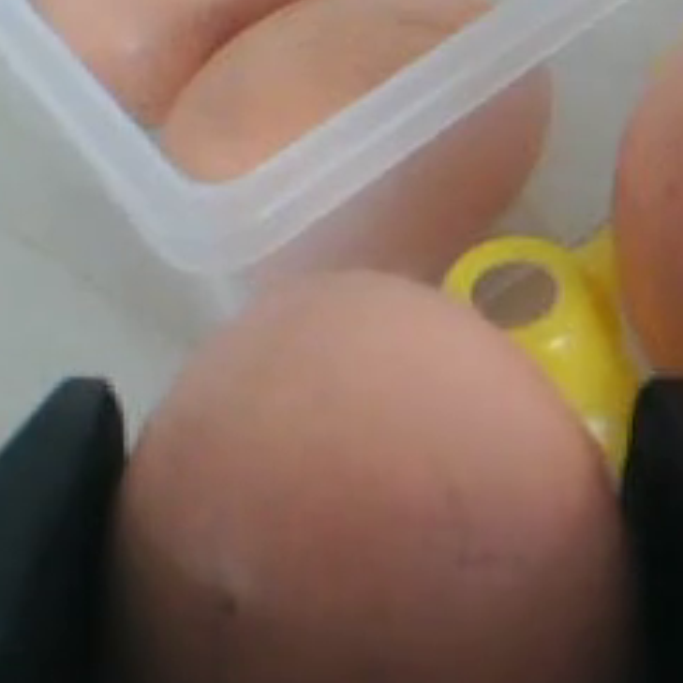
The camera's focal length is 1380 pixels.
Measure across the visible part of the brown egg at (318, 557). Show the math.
Actual span: about 3.7 cm
Edge pixels: (113, 557), (628, 557)
Apparent span = 628 - 113 = 515 px
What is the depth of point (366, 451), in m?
0.095
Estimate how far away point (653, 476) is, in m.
0.109
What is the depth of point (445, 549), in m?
0.092
